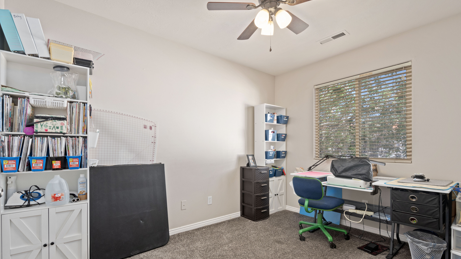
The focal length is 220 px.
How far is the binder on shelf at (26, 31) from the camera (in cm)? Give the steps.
Edge pixels: (17, 13), (31, 54)
Real size ≈ 35.6 cm
Size in pixels = √((31 − 17)² + (54 − 13)²) = 43 px
Depth = focal length × real size ÷ size in pixels = 220 × 35.6 ÷ 43 = 182.1 cm
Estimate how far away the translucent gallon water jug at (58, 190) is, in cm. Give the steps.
Edge pixels: (57, 174), (57, 205)
Real size ≈ 27.2 cm
Size in pixels = 205 − 174 = 31 px
Depth = focal length × real size ÷ size in pixels = 220 × 27.2 ÷ 31 = 193.0 cm
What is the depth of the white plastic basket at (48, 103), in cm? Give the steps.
Edge pixels: (29, 100), (66, 104)
Real size ≈ 32.4 cm
Size in pixels = √((66 − 29)² + (104 − 100)²) = 37 px
Depth = focal length × real size ÷ size in pixels = 220 × 32.4 ÷ 37 = 192.6 cm
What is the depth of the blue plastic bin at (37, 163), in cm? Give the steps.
Edge pixels: (28, 158), (46, 158)
Real size ≈ 14.8 cm
Size in pixels = 46 − 28 = 18 px
Depth = focal length × real size ÷ size in pixels = 220 × 14.8 ÷ 18 = 180.9 cm
